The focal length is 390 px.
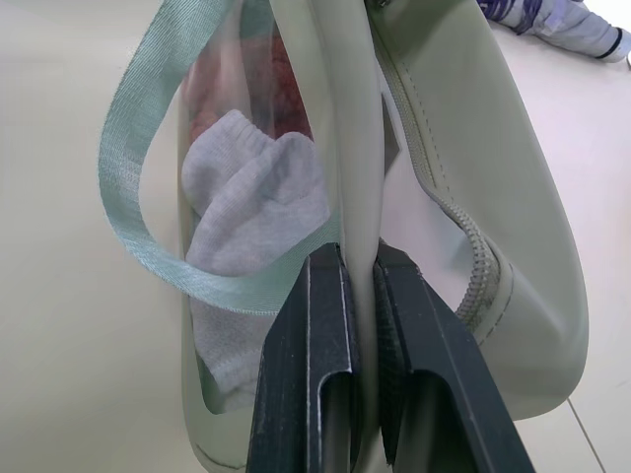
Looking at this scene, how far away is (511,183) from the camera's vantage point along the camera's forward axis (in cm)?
10.8

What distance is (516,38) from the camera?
1.544 ft

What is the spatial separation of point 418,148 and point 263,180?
9.1 cm

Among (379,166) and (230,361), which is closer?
(379,166)

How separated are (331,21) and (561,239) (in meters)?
0.080

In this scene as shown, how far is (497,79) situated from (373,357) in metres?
0.095

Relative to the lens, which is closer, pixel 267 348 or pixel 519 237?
pixel 267 348

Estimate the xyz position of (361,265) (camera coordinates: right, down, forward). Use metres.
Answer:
(0.010, 0.006, 0.076)

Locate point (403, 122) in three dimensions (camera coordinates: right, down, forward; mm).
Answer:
(29, -36, 123)

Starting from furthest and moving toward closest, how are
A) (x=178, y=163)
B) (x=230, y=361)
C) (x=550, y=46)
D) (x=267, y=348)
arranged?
(x=550, y=46)
(x=178, y=163)
(x=230, y=361)
(x=267, y=348)

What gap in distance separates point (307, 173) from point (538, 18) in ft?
1.426

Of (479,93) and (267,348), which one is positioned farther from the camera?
(479,93)

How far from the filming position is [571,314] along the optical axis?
92mm

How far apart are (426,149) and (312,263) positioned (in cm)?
6.2

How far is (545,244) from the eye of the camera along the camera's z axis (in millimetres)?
101

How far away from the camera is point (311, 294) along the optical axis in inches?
2.71

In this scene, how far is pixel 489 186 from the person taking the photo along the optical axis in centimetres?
10.8

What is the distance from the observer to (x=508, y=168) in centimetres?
10.9

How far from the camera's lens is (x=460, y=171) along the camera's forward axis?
111 mm

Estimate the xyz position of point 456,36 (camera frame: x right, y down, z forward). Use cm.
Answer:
(4.6, -6.3, 12.2)

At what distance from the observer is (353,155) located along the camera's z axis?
83 millimetres

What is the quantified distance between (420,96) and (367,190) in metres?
0.058

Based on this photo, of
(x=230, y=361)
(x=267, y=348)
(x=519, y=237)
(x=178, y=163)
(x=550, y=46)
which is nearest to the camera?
(x=267, y=348)
